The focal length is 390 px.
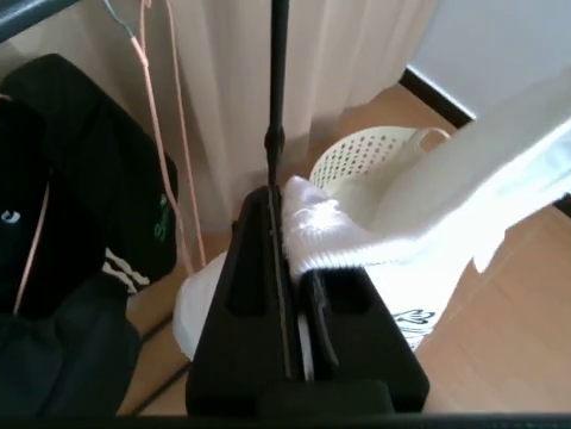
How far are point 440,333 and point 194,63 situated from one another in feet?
3.705

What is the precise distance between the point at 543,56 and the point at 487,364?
967 mm

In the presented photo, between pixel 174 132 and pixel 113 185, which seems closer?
pixel 113 185

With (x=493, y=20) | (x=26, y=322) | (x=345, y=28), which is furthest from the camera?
(x=493, y=20)

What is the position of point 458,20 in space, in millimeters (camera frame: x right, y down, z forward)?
(587, -660, 1374)

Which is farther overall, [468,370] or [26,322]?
[468,370]

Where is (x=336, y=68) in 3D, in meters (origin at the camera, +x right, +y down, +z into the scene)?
(0.154, -0.450, 1.219)

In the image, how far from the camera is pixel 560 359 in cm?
129.9

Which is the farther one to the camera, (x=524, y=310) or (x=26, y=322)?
(x=524, y=310)

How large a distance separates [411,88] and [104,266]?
5.281 feet

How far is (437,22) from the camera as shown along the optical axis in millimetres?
1442

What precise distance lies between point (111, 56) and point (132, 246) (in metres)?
0.322

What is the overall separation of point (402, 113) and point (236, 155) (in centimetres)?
83.6

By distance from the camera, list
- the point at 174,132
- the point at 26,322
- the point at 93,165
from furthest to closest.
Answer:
1. the point at 174,132
2. the point at 93,165
3. the point at 26,322

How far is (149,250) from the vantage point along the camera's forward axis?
27.59 inches

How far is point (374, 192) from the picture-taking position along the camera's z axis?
4.924 ft

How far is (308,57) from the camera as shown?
1.043 m

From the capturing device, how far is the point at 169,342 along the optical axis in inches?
50.93

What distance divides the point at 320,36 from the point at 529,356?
1.177 meters

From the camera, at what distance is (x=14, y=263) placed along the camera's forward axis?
0.379 meters

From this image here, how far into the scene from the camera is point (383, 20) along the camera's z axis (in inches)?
46.94

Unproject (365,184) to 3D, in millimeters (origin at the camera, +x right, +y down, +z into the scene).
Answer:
(302, -116, 1513)

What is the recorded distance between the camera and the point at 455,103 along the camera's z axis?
1.627m
